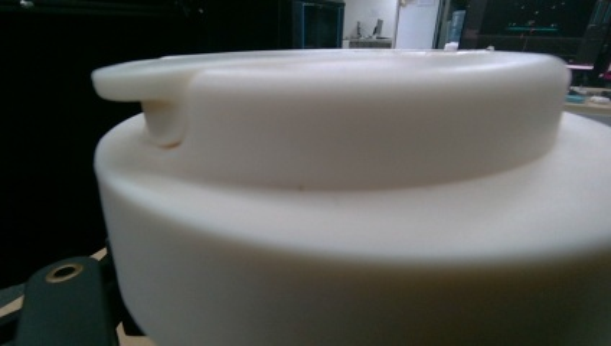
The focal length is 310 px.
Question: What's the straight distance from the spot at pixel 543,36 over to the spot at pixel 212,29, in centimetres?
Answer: Roughly 182.3 cm.

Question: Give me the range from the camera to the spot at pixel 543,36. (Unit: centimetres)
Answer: The camera is 177.1 cm from the spot at pixel 543,36.

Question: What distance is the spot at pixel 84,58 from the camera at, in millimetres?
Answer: That's 910 mm.

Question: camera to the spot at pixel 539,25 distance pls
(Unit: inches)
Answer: About 69.8 in.

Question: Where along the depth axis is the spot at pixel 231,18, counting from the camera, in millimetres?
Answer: About 1197 mm.

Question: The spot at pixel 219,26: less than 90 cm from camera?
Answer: No

